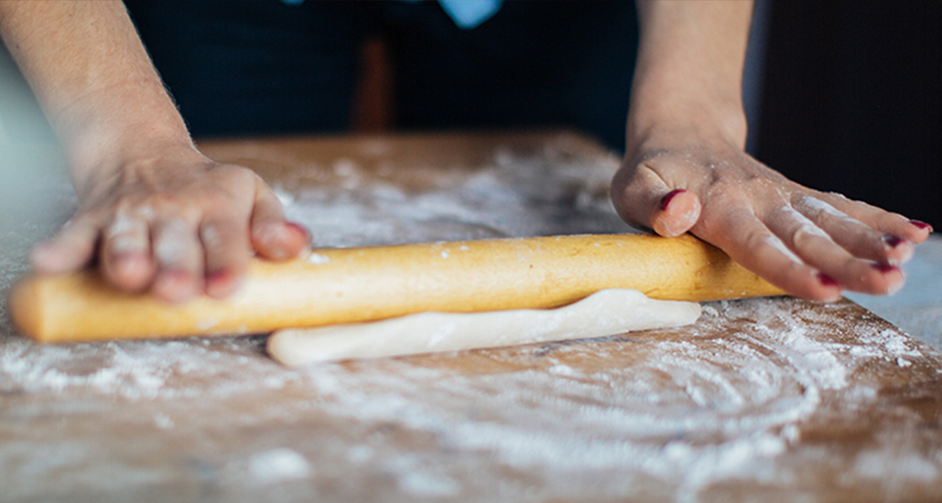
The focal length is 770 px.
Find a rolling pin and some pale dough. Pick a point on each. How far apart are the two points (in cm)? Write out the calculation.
Rolling pin: at (393, 285), depth: about 40.3 cm
Pale dough: at (482, 326), depth: about 41.1 cm
Offset in the image plane: about 5.2 cm
Depth offset = 41.1 - 40.3 = 0.8 cm
Total distance = sqrt(offset in the image plane^2 + depth offset^2) = sqrt(5.2^2 + 0.8^2) = 5.3 cm
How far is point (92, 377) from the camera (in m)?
0.372
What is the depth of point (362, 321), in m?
0.406
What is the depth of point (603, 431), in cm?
34.4
